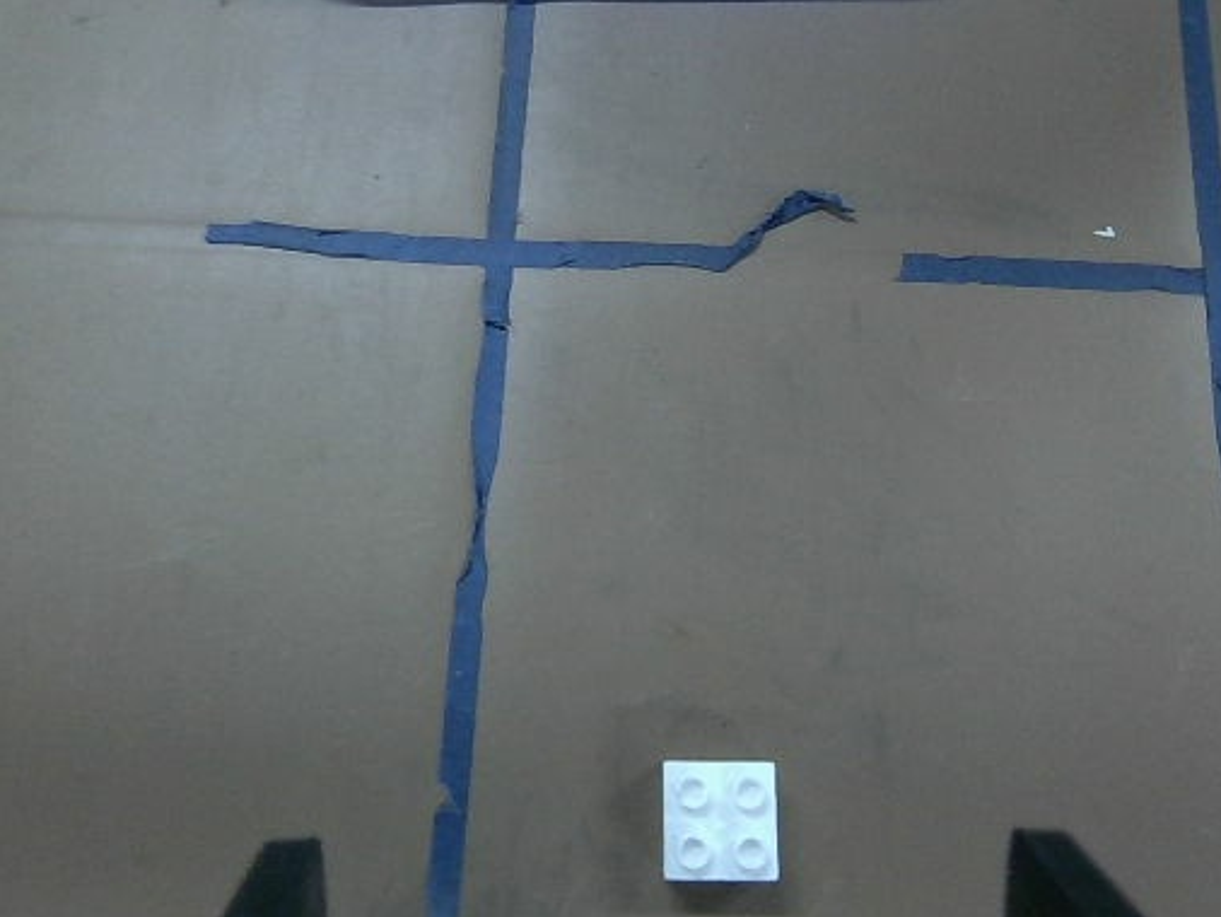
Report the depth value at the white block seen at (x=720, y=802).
Approximately 31.5 centimetres
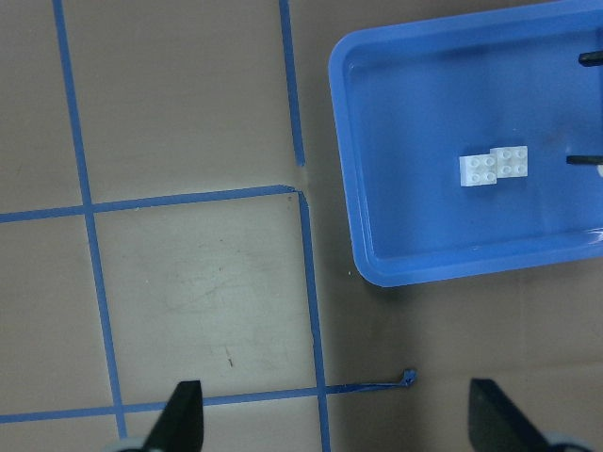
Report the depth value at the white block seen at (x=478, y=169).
Approximately 46.3 centimetres
